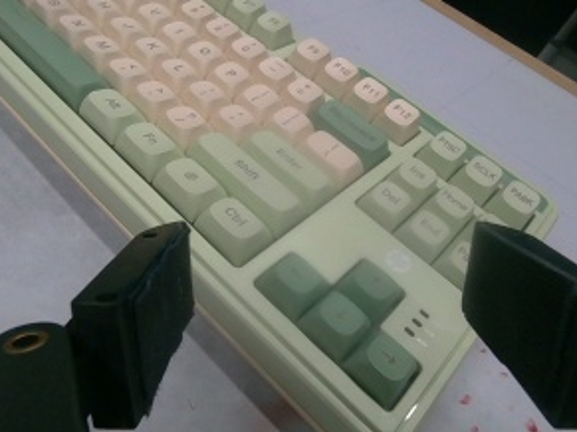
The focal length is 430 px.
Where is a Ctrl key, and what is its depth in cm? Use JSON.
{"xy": [229, 224], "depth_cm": 14.5}
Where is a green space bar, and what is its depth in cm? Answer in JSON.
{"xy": [54, 62], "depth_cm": 17.4}
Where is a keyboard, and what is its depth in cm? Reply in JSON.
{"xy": [223, 129], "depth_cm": 17.8}
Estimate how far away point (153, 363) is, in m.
0.075
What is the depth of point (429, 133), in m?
0.211
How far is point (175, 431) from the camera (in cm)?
12.9
